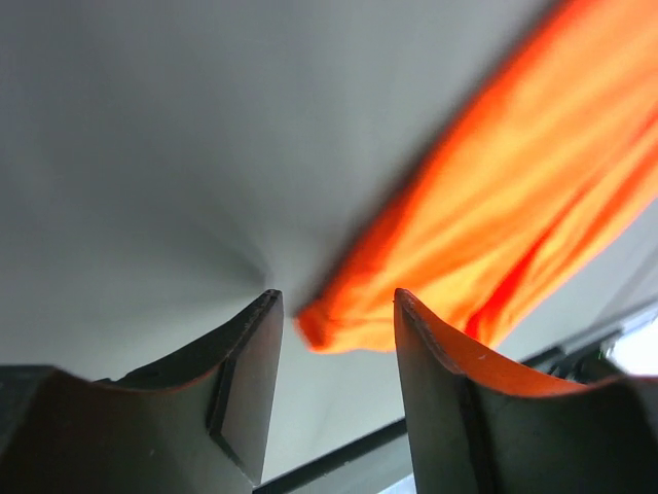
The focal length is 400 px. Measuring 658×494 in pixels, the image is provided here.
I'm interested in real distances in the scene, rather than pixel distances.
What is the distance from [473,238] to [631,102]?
108mm

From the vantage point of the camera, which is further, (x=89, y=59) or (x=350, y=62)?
(x=350, y=62)

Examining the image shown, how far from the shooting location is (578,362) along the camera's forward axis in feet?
1.844

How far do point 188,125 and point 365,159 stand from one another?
0.061 metres

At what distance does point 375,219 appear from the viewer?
0.534 feet

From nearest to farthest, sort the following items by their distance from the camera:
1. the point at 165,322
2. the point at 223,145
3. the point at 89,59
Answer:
the point at 89,59
the point at 223,145
the point at 165,322

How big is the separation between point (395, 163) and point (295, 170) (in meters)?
0.041

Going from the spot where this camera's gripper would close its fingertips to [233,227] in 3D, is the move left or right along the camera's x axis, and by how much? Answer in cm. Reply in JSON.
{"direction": "left", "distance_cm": 3.3}

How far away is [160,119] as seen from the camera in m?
0.098

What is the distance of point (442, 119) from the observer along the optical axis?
0.147 m

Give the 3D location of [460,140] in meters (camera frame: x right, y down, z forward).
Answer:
(0.049, -0.041, 0.155)

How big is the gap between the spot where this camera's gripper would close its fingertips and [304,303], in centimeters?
2.7

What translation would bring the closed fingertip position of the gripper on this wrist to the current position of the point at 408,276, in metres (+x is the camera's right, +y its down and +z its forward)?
(0.034, -0.006, 0.039)

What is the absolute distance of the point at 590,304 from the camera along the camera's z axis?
0.443 meters

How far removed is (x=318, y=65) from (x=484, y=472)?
10.2 centimetres

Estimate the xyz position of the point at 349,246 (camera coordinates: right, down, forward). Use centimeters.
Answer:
(0.6, 0.0, 16.5)

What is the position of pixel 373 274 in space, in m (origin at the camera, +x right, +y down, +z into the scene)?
(0.017, 0.011, 0.171)

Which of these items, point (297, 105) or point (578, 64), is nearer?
point (297, 105)

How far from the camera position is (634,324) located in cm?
68.4

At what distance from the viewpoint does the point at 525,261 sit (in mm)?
241

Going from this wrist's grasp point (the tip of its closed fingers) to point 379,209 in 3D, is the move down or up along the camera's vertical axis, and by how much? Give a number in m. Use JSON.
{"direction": "up", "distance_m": 0.034}

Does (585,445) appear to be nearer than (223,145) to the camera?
Yes

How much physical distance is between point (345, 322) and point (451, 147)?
0.280 ft

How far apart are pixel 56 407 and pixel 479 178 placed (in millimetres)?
171

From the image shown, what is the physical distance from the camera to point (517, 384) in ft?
0.213

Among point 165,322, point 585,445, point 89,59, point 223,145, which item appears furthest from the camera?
point 165,322

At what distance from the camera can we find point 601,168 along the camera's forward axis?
0.228 meters
